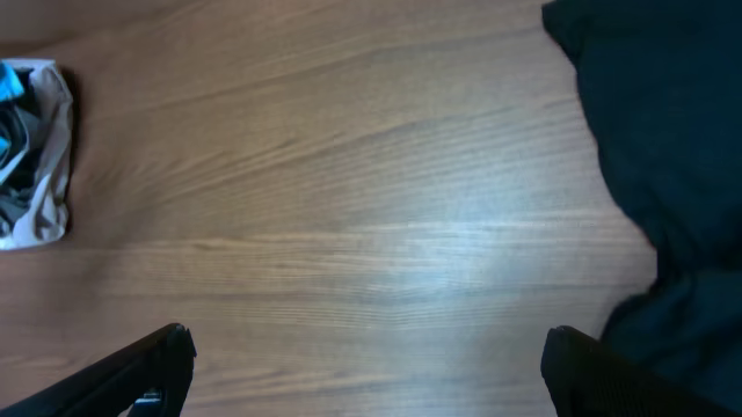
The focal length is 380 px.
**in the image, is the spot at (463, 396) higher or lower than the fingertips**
Lower.

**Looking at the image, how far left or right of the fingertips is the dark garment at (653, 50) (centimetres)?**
Right 26.5 centimetres.

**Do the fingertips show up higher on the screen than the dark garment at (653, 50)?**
No.

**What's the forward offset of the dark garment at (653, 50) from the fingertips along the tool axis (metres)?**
0.308 metres.

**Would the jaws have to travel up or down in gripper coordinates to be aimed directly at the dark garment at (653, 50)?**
Up.

